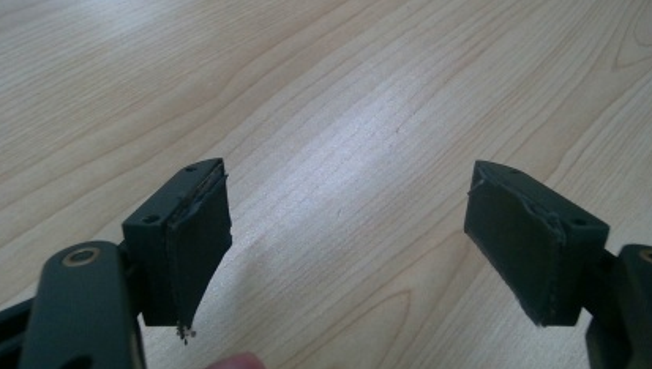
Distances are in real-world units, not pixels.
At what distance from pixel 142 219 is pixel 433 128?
0.440 feet

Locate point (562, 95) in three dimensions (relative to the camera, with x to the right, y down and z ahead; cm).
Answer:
(12.6, -4.7, 18.1)

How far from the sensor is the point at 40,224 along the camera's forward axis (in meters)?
0.131

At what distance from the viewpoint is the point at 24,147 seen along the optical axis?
0.467 feet

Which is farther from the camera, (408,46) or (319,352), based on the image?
(408,46)

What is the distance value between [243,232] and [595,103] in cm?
19.2

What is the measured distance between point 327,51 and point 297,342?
0.453 ft

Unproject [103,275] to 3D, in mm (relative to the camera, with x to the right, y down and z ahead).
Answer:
(-42, 17, 64)

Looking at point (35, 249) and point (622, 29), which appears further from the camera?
point (622, 29)

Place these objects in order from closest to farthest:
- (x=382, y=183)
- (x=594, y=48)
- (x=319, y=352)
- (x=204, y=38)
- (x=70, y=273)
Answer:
1. (x=70, y=273)
2. (x=319, y=352)
3. (x=382, y=183)
4. (x=204, y=38)
5. (x=594, y=48)

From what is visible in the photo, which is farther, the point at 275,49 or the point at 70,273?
the point at 275,49

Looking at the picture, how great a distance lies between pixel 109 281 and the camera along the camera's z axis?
62 mm

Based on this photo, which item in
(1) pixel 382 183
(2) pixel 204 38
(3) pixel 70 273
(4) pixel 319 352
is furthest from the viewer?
(2) pixel 204 38

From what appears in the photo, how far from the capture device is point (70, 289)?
0.060 metres

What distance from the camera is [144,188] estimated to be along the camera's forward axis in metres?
0.140

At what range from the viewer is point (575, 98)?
18.1 cm

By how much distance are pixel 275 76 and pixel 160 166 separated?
68mm

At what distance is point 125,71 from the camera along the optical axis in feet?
0.530

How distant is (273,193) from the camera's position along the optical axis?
0.474 ft

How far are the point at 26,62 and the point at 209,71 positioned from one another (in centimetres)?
8.3

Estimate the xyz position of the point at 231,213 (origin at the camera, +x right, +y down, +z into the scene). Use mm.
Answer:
(-39, 12, 140)

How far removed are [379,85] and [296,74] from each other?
0.042 metres

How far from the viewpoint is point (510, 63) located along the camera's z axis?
186mm
